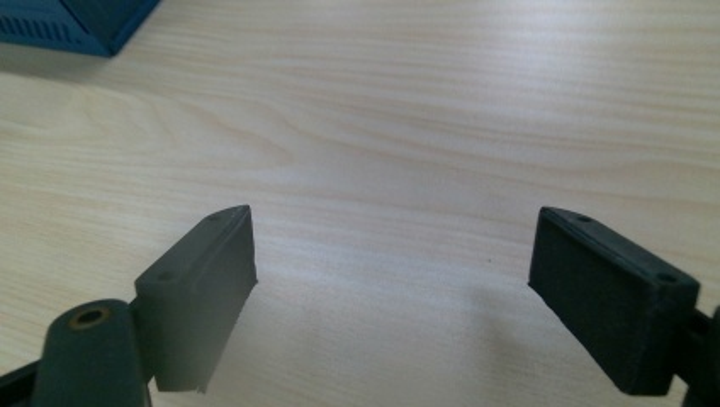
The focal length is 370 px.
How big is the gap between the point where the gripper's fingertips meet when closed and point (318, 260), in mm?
36

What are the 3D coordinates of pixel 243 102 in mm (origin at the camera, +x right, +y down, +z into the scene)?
(-55, -48, 176)

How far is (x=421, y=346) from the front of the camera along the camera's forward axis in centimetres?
11.9

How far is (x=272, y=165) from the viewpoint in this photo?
0.516ft

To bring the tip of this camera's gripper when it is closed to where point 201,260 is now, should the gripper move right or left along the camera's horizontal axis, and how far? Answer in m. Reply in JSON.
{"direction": "left", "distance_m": 0.039}

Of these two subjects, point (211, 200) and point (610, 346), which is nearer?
point (610, 346)

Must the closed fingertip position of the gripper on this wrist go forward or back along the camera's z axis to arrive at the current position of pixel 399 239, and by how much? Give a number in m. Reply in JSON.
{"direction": "forward", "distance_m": 0.025}

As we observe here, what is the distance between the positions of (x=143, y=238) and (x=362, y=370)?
99 mm

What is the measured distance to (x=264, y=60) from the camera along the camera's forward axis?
0.189 m

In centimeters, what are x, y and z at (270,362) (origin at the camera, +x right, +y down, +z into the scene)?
(-2.9, 5.2, 12.0)

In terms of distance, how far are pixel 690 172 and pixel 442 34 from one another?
0.402 feet

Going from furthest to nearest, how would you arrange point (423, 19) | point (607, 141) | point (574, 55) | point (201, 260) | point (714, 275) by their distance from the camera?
point (423, 19)
point (574, 55)
point (607, 141)
point (714, 275)
point (201, 260)

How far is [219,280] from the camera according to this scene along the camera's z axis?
0.252ft

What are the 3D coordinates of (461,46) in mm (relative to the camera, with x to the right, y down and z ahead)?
(51, -78, 183)

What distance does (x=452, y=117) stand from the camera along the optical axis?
162 millimetres

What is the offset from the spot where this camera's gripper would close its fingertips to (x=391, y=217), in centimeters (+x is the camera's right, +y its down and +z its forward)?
(0.3, -0.1, 2.9)

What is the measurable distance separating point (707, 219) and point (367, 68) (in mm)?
149

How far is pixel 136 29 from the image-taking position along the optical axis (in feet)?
0.691

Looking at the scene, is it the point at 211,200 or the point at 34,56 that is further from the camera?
the point at 34,56

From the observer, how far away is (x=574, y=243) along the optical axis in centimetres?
7.9

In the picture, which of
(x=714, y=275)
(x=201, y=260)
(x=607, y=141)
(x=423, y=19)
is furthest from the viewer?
(x=423, y=19)

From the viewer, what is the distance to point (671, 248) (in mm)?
128

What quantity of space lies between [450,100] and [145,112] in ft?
0.478

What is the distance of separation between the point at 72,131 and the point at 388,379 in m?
0.182

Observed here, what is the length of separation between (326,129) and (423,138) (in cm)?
4.3

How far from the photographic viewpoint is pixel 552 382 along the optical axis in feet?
0.365

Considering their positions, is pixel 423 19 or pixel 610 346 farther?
pixel 423 19
